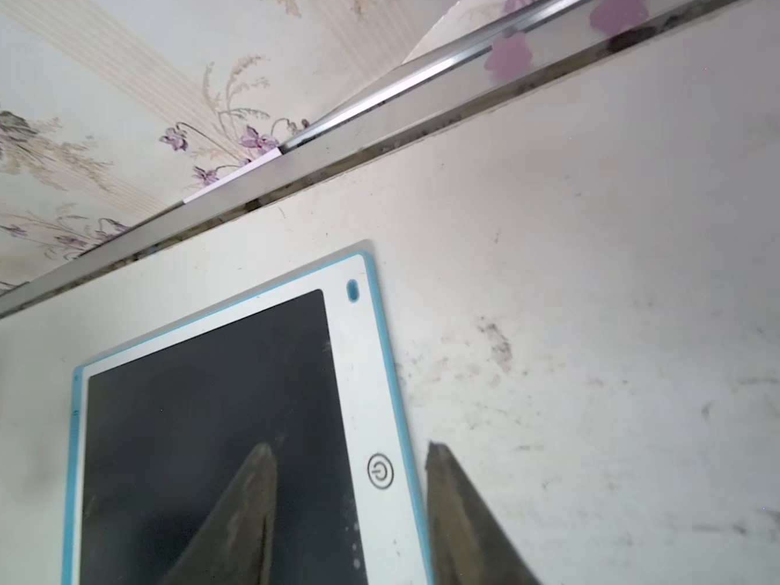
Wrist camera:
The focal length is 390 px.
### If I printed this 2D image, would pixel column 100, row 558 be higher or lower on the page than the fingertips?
Lower

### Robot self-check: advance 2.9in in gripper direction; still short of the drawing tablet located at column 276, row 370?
Yes

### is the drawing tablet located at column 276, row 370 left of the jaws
Yes

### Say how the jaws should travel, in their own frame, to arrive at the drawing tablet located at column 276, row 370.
Left by 1.5in / down by 2.5in / forward by 3.9in

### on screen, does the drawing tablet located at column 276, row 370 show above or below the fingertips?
Above

